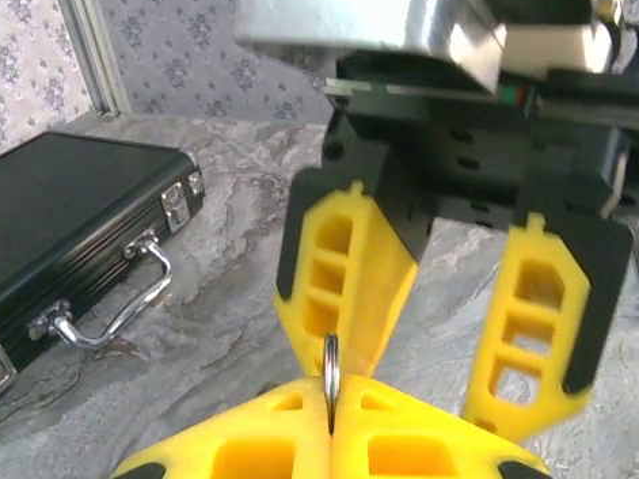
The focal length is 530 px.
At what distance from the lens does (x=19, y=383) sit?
368 millimetres

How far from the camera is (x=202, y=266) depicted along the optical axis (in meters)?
0.46

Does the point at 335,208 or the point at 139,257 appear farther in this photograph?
the point at 139,257

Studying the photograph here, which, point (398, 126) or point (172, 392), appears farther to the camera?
point (172, 392)

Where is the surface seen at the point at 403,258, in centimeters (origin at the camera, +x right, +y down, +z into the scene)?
(2.7, 0.6, 16.9)

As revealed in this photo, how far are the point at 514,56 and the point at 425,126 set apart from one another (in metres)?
0.03

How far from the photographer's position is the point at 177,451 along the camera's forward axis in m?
0.07

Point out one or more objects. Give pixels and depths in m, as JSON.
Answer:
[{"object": "case", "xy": [2, 221], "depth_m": 0.418}]

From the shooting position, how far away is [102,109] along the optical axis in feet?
2.79

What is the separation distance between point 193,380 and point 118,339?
0.08m

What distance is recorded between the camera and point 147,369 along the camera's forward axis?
368 mm

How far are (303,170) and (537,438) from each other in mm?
235

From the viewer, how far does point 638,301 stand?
0.38m

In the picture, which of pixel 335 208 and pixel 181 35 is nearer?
pixel 335 208

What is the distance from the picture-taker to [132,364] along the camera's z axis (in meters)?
0.37

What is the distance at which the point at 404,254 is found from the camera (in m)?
0.17

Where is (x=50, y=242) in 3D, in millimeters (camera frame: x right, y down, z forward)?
(-197, 2, 389)

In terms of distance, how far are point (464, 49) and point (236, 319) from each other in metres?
0.34
